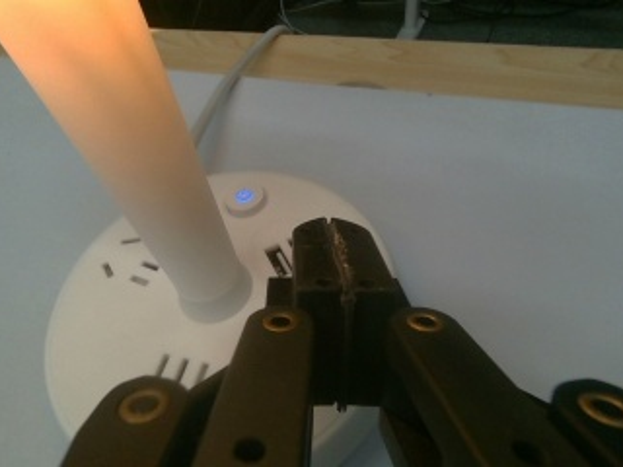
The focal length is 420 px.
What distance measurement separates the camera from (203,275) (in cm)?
11.5

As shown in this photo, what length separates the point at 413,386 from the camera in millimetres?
63

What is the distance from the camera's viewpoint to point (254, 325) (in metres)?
0.071

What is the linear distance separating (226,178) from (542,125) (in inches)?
6.34

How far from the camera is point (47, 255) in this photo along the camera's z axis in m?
0.193

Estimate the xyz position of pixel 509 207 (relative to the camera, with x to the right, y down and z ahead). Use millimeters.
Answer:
(85, -11, 188)

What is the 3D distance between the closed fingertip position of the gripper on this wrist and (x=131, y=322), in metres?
0.066

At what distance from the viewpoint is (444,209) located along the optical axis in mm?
190

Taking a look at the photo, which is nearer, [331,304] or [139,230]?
[331,304]

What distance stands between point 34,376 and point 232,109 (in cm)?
17.3

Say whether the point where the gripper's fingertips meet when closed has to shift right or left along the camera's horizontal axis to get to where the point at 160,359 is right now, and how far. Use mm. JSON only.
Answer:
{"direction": "left", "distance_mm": 47}

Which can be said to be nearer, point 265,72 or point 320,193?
point 320,193

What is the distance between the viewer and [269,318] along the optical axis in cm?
7.4

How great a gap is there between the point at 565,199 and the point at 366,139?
0.311ft

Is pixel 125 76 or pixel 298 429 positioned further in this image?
pixel 125 76

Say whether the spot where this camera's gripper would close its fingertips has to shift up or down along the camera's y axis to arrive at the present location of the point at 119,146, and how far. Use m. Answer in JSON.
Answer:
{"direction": "up", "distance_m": 0.023}

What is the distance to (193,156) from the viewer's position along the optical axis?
0.308 ft

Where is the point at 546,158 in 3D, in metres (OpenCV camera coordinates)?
(0.109, -0.035, 0.204)

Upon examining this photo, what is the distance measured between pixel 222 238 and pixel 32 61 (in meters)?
0.061

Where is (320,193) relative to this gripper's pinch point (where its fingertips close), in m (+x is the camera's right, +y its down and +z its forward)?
(0.001, -0.022, 0.048)

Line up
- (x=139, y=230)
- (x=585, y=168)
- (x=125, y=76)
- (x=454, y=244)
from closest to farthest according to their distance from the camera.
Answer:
(x=125, y=76) < (x=139, y=230) < (x=454, y=244) < (x=585, y=168)

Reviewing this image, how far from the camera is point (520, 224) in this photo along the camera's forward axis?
0.181 m

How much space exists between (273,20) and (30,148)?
1.734 metres

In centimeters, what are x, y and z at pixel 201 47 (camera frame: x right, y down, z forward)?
(-9.4, -15.8, 35.3)

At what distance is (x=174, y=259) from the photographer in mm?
109

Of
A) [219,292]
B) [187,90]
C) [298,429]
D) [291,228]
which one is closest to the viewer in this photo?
[298,429]

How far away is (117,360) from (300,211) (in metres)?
0.078
